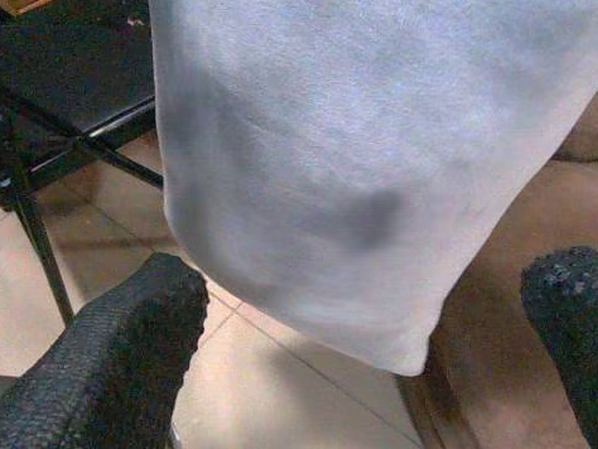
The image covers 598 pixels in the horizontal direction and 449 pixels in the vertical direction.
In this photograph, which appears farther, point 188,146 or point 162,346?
point 188,146

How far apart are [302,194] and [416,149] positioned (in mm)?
63

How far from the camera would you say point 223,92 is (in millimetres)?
241

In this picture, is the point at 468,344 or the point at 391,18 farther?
the point at 468,344

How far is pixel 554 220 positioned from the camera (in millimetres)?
575

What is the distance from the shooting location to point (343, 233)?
26.3 centimetres

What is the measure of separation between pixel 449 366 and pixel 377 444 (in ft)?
1.202

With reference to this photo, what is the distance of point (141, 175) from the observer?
0.797 meters

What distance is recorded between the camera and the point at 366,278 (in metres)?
0.293

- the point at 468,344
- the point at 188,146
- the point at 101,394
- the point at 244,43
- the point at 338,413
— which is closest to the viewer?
the point at 101,394

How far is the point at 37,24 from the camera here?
91.6 centimetres

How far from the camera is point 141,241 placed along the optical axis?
3.608 ft

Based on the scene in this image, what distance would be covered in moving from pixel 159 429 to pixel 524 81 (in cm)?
17.7

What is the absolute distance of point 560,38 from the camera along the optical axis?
17.5cm

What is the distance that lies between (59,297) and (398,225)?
2.464 ft

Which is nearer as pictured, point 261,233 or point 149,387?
point 149,387

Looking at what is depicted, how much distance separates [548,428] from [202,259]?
0.346 meters

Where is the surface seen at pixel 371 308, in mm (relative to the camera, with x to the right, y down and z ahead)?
(47, 54, 323)

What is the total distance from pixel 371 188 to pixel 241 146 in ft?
0.234

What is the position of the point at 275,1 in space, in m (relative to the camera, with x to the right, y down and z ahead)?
(-0.009, -0.088, 0.203)

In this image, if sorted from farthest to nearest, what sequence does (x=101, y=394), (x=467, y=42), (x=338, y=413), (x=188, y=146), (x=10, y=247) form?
(x=10, y=247) > (x=338, y=413) > (x=188, y=146) > (x=467, y=42) > (x=101, y=394)

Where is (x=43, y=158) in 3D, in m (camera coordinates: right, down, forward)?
(-0.347, -0.090, 0.717)

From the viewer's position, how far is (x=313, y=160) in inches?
9.12
